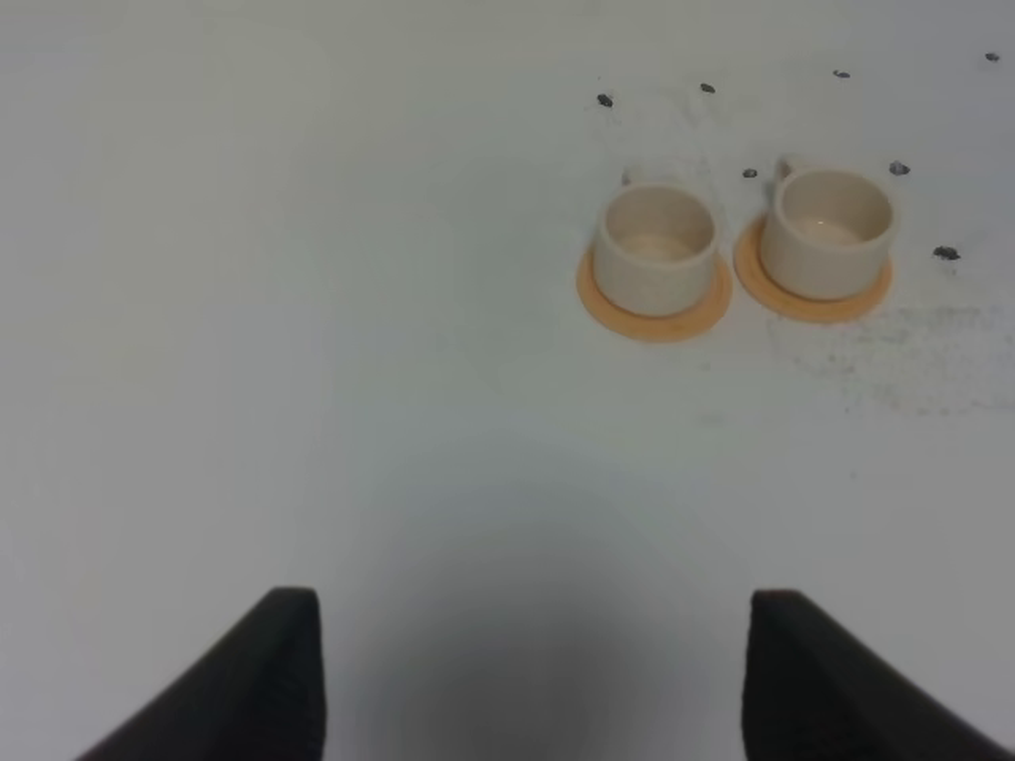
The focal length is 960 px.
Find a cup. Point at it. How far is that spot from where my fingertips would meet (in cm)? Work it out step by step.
Where the fingertips would meet: pixel (542, 621), depth ≈ 12.4 cm
Cup: pixel (833, 221), depth ≈ 46.5 cm
Forward = object depth − fingertip depth = 46.5 − 12.4 = 34.1 cm
Right of the fingertips ≈ 14.9 cm
Down from the fingertips ≈ -11.0 cm
Straight-line distance = √(forward² + right² + down²) = √(34.1² + 14.9² + (-11.0)²) = 38.8 cm
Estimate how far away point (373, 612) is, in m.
0.361
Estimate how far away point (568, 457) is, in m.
0.403
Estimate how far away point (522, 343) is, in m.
0.439
